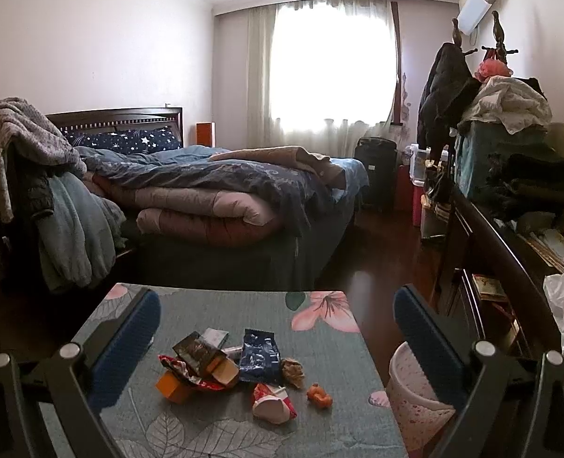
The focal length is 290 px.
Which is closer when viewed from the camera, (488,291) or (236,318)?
(236,318)

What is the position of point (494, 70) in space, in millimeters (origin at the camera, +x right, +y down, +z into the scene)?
(848, -604, 770)

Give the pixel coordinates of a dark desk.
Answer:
[508,261]

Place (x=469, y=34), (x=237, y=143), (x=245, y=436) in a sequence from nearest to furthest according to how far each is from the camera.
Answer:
1. (x=245, y=436)
2. (x=469, y=34)
3. (x=237, y=143)

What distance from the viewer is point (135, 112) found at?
2424 millimetres

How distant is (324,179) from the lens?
1.215m

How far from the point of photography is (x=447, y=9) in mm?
2134

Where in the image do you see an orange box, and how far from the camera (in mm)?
(173, 387), 344 mm

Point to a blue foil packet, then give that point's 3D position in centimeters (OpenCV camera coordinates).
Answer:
[261,357], at (-3.2, 20.2, 41.9)

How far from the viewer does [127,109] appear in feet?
7.586

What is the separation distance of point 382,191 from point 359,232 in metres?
0.669

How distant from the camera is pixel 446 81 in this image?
129.8 cm

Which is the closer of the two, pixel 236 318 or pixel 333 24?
pixel 236 318

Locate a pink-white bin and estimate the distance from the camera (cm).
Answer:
(414, 397), 44.0 cm

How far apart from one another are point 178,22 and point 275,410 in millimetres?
3711

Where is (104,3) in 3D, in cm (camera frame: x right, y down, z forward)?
(-166.5, -203.9, 164.3)

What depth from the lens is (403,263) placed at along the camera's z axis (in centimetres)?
188.5

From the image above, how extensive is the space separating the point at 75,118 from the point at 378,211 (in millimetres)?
3053

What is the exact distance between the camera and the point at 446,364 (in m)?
0.071

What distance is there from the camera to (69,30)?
4.801ft

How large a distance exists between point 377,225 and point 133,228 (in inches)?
83.94

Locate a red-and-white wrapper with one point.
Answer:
(274, 404)

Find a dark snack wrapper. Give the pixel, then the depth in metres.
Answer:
(199, 352), 0.426 metres
